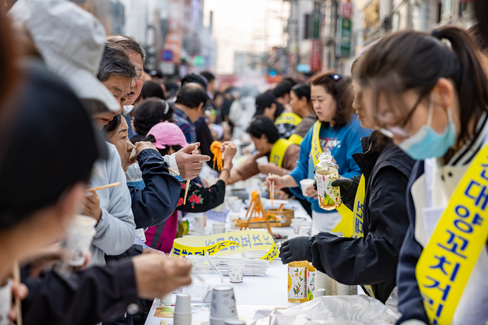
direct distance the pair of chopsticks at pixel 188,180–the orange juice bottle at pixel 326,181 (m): 0.57
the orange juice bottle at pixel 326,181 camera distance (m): 2.22
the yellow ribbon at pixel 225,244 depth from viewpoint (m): 2.46
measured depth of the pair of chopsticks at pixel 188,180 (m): 2.53
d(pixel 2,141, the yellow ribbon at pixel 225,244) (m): 1.30
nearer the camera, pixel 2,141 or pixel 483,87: pixel 2,141
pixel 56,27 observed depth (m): 1.58
